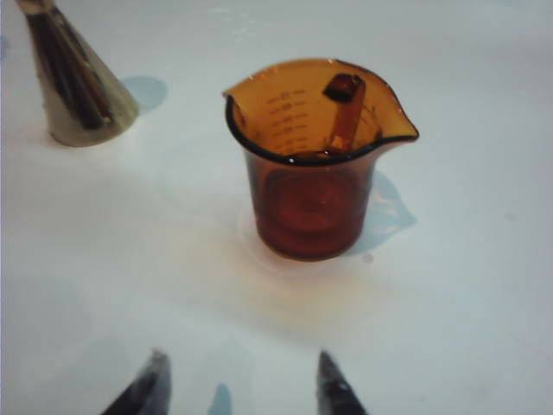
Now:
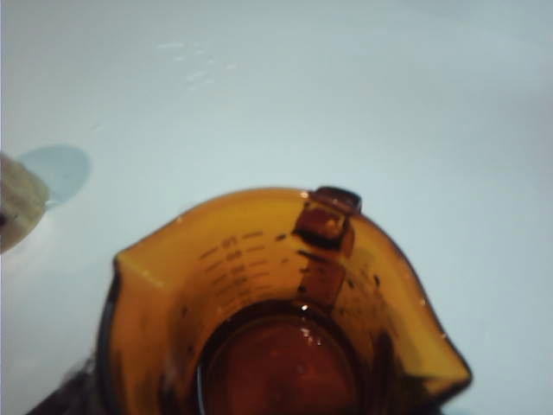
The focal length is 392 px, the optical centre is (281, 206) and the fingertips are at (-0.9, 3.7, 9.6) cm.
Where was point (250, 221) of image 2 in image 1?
[298, 81]
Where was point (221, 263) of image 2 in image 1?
[279, 110]
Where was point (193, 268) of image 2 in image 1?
[262, 109]
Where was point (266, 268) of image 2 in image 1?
[305, 121]
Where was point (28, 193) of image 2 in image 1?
[126, 102]
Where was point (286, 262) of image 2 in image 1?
[318, 116]
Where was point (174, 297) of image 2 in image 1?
[250, 122]
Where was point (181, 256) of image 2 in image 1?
[256, 97]
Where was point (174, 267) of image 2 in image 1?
[252, 103]
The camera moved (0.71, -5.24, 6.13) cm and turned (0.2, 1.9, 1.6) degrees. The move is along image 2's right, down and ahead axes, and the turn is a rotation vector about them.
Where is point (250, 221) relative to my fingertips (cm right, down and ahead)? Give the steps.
In image 1: (298, 81)
Lens distortion: small
Without the rotation = (298, 81) rotated by (-0.2, -1.9, -1.6) degrees = (282, 82)
Shift in y = 82 - 221 = -139 px
Pixels from centre = 82 - 206 = -124 px
Depth = (focal length · move down - pixels from centre · move ahead) / shift = (392 · (-5.24) - (-124) · 6.13) / (-139) = (-2054.08 - (-760.12)) / (-139) = -1293.96 / (-139) = 9.3 cm
Right of the camera = (x - centre x) · depth / focal length = (250 - 281) · 9.3 / 392 = -0.7 cm
Down from the camera = (y - centre y) · depth / focal length = (221 - 206) · 9.3 / 392 = 0.4 cm
Offset = (right, down, depth) - fingertips = (-0.7, 0.4, 9.3) - (-0.9, 3.7, 9.6) = (0.2, -3.3, -0.3) cm
Between the fingers? no
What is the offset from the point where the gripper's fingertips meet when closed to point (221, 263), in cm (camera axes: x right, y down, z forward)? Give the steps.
In image 1: (279, 110)
Lens distortion: small
Without the rotation = (279, 110) rotated by (-0.2, -1.9, -1.6) degrees = (263, 112)
Shift in y = 112 - 263 = -151 px
Pixels from centre = 112 - 206 = -94 px
Depth = (focal length · move down - pixels from centre · move ahead) / shift = (392 · (-5.24) - (-94) · 6.13) / (-151) = (-2054.08 - (-576.22)) / (-151) = -1477.86 / (-151) = 9.8 cm
Right of the camera = (x - centre x) · depth / focal length = (221 - 281) · 9.8 / 392 = -1.5 cm
Down from the camera = (y - centre y) · depth / focal length = (263 - 206) · 9.8 / 392 = 1.4 cm
Offset = (right, down, depth) - fingertips = (-1.5, 1.4, 9.8) - (-0.9, 3.7, 9.6) = (-0.6, -2.3, 0.2) cm
Between the fingers? no
